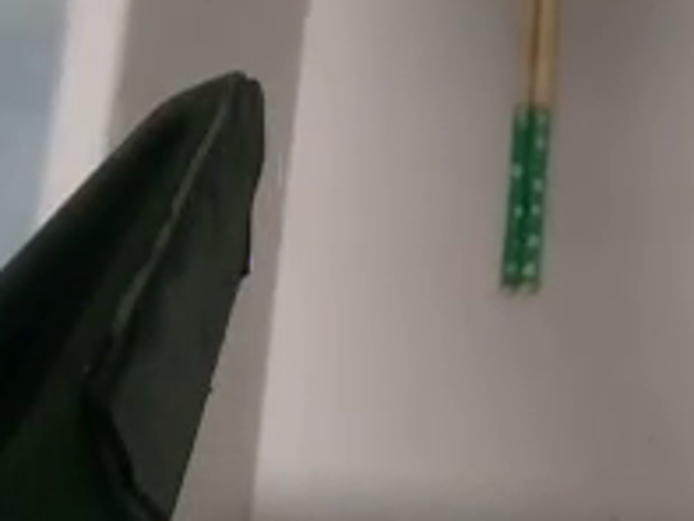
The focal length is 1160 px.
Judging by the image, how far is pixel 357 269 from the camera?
431mm

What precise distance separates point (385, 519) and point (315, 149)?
0.448ft

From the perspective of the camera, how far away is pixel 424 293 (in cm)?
42.2

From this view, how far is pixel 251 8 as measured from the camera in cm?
40.2

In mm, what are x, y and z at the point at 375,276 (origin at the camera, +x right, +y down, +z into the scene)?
(12, 5, 429)

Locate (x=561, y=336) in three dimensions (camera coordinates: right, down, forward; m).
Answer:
(0.075, 0.027, 0.404)

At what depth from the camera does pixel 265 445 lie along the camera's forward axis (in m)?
0.444

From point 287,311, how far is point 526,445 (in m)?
0.100

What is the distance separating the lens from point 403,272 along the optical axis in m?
0.425

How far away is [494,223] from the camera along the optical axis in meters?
0.415

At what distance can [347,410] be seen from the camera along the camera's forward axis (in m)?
0.434

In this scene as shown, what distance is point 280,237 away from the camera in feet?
1.447

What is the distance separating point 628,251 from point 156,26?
0.566 ft

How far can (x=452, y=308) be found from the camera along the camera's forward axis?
41.9 centimetres

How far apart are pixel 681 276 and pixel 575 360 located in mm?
48

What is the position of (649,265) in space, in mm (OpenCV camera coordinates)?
(105, 2, 394)
